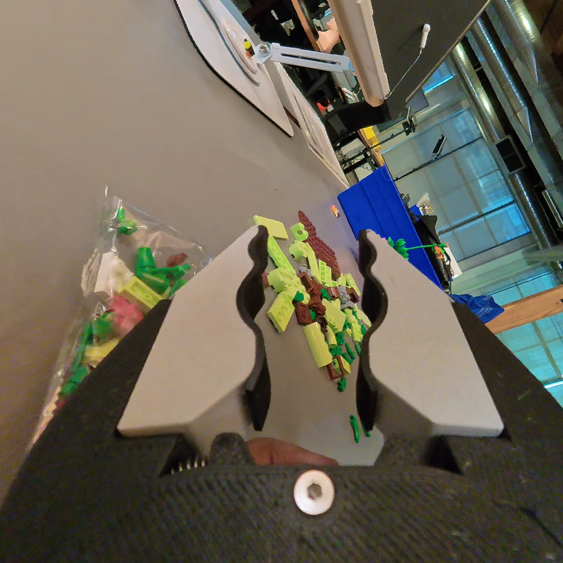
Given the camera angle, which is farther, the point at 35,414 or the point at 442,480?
the point at 35,414

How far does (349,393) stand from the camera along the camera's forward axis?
0.283 meters

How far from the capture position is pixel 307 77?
2.639 m

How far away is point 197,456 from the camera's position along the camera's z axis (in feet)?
0.226

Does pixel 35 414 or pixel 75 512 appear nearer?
pixel 75 512

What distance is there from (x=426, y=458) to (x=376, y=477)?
0.78 inches

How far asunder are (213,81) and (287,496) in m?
0.330

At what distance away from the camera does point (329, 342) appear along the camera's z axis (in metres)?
0.276

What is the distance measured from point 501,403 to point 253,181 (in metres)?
0.256

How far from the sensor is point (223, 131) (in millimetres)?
273

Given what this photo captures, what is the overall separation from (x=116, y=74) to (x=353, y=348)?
28.4cm

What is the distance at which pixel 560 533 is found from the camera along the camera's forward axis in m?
0.046

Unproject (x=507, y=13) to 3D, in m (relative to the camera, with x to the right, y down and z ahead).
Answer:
(2.916, -3.449, 3.790)

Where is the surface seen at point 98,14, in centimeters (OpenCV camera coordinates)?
(-9.7, -14.6, 18.8)

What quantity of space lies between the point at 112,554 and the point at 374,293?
8.0 cm

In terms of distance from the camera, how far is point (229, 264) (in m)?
0.109

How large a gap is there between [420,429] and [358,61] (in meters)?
0.397

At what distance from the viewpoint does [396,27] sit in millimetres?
341

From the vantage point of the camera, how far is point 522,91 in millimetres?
4247

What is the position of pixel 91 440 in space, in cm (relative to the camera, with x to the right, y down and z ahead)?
(-3.3, 2.8, 6.7)
